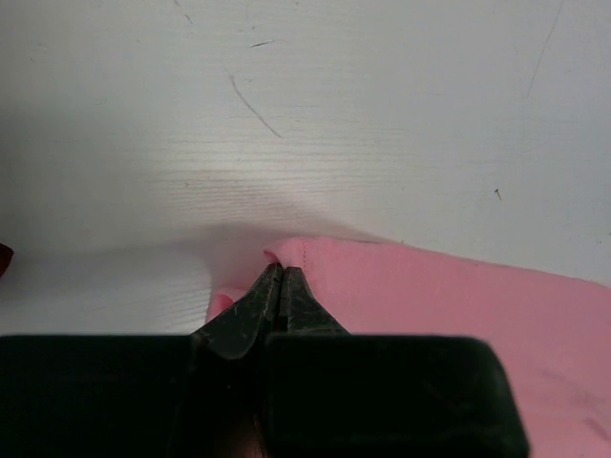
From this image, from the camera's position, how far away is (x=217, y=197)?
0.195 m

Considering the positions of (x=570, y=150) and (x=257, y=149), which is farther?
(x=570, y=150)

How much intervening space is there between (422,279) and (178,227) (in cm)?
15.9

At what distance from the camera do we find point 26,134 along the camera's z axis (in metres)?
0.160

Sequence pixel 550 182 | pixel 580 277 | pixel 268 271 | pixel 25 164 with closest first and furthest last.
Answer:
1. pixel 268 271
2. pixel 25 164
3. pixel 550 182
4. pixel 580 277

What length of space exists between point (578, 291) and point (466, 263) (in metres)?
0.134

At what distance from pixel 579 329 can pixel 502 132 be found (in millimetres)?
192

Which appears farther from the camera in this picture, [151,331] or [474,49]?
[474,49]

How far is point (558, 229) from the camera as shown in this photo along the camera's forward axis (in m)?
0.304

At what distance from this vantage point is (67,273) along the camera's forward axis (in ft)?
0.568

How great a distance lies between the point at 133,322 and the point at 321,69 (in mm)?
168

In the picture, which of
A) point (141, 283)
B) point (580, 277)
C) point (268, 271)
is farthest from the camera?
point (580, 277)

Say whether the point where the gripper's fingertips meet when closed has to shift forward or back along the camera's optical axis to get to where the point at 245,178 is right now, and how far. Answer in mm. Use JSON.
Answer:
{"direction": "forward", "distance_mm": 50}

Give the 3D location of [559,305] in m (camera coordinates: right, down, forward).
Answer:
(0.219, 0.061, 0.309)

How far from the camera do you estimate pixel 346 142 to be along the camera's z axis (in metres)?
0.219

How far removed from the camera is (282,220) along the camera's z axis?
0.691 feet

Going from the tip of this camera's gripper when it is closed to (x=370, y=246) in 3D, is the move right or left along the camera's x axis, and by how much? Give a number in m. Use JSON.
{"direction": "right", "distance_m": 0.050}

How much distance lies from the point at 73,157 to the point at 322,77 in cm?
13.2

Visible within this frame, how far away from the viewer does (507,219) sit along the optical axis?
279 millimetres

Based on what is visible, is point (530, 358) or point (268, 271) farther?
point (530, 358)

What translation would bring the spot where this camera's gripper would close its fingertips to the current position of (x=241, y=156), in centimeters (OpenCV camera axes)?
(-2.5, -5.7, 4.7)

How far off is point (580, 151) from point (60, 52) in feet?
1.184

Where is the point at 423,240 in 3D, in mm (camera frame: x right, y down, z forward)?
(84, 6, 252)

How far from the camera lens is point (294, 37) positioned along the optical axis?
0.199m

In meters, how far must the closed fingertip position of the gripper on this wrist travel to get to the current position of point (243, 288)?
0.065

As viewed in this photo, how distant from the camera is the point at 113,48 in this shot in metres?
0.167

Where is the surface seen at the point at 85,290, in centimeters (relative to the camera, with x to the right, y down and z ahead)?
(-10.1, 2.8, 17.7)
